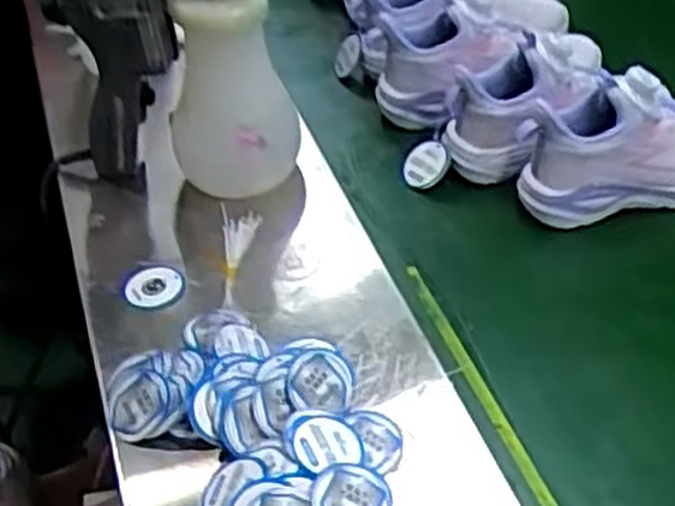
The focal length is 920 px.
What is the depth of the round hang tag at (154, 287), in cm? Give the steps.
Opposite edges: (122, 287), (185, 287)
Real span ≈ 4.8 cm
Span in pixels = 185 - 122 = 63 px
Distance = focal length * real span / span in pixels = 920 * 4.8 / 63 = 70.1 cm
